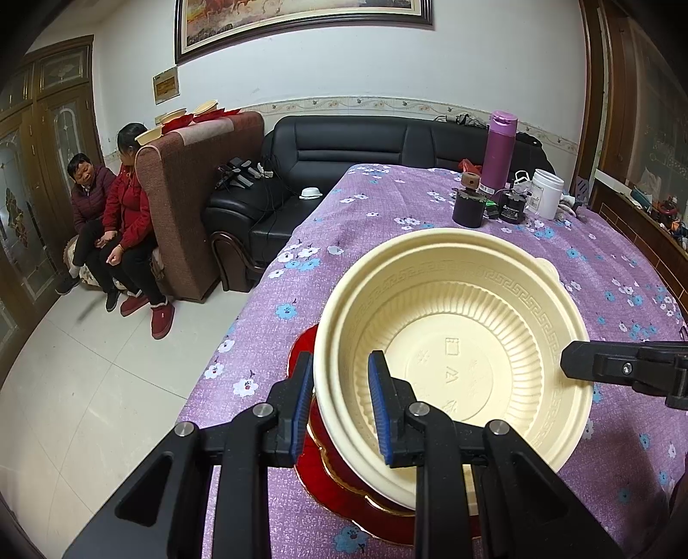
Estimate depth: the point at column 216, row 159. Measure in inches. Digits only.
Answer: 46
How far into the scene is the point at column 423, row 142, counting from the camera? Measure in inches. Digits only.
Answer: 51
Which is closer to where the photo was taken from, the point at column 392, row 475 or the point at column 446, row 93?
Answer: point at column 392, row 475
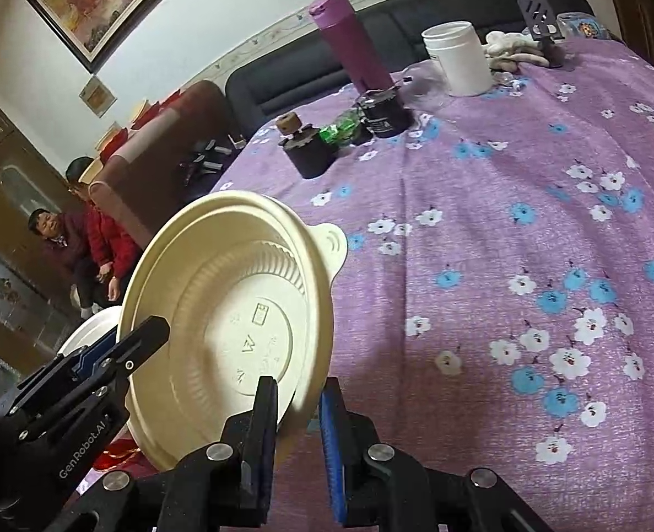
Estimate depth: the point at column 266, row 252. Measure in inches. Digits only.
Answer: 8
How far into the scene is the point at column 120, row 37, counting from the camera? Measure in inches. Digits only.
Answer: 60
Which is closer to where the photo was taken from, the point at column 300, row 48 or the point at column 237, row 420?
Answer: point at column 237, row 420
